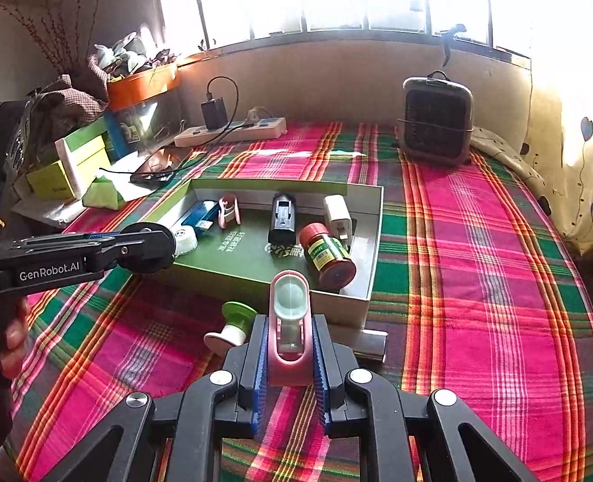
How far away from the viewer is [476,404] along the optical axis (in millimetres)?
130

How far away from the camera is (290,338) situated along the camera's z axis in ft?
0.350

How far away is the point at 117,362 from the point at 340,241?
8.73 inches

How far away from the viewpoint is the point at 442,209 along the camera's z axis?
0.970 feet

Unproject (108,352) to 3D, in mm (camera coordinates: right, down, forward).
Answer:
(-163, 95, 186)

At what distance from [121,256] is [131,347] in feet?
0.322

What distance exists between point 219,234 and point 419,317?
0.710 ft

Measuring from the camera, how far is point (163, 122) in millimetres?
673

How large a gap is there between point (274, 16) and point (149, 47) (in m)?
0.359

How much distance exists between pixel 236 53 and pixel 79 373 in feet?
2.385

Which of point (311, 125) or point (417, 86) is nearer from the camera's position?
point (417, 86)

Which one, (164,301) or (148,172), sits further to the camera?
(148,172)

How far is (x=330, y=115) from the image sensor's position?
23.65 inches

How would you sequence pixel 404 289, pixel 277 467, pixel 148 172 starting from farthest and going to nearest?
1. pixel 148 172
2. pixel 404 289
3. pixel 277 467

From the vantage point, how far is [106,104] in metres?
0.509

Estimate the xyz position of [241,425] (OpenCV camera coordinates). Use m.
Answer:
(-0.015, 0.051, 0.063)

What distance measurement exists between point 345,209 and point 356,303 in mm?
102

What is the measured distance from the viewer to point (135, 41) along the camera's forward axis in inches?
21.46

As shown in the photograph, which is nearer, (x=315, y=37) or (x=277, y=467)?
(x=277, y=467)

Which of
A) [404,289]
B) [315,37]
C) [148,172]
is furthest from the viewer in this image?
[315,37]

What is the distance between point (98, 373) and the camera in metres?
0.170

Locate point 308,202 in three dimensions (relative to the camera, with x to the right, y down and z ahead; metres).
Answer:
(0.013, -0.042, 0.306)

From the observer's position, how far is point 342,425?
0.212 feet
